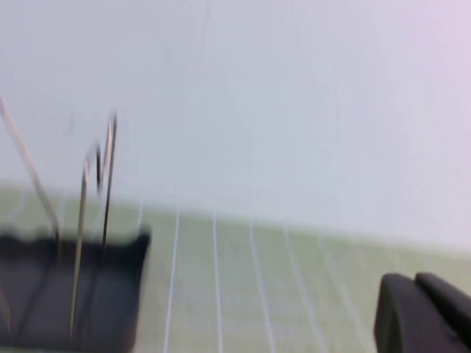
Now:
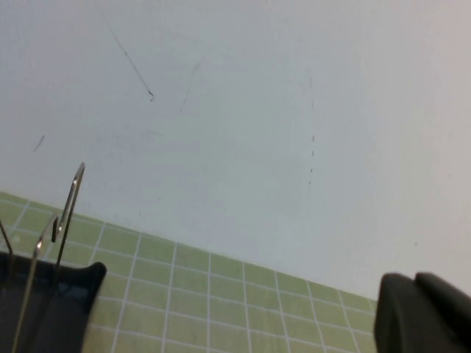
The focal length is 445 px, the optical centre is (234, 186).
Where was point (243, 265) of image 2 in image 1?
[286, 235]
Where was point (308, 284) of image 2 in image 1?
[355, 247]
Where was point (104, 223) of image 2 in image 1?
[142, 207]
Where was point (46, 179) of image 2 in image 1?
[82, 168]
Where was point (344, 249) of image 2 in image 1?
[388, 206]
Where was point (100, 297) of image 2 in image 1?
[148, 266]
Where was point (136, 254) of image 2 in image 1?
[178, 231]
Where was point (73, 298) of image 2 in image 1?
[122, 268]
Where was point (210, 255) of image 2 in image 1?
[250, 228]
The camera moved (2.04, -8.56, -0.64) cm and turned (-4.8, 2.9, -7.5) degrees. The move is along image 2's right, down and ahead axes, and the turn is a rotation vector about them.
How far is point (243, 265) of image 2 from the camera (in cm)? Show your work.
In image 1: (286, 235)
Lens distortion: small
With the camera's turn undone = (286, 235) rotated by (4.8, -2.9, 7.5) degrees = (259, 202)
Disparity in y = 202 − 265 = -63 px
Pixels from centre = 202 − 186 = 16 px
Depth = (focal length × move down − pixels from centre × move ahead) / disparity = (445 × (-8.56) − 16 × (-0.64)) / (-63) = (-3809.2 − (-10.24)) / (-63) = -3798.96 / (-63) = 60.3 cm
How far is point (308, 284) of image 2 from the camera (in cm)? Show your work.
In image 1: (355, 247)
Lens distortion: small
With the camera's turn undone = (355, 247) rotated by (4.8, -2.9, 7.5) degrees = (324, 222)
Disparity in y = 222 − 284 = -62 px
Pixels from centre = 222 − 186 = 36 px
Depth = (focal length × move down − pixels from centre × move ahead) / disparity = (445 × (-8.56) − 36 × (-0.64)) / (-62) = (-3809.2 − (-23.04)) / (-62) = -3786.16 / (-62) = 61.1 cm
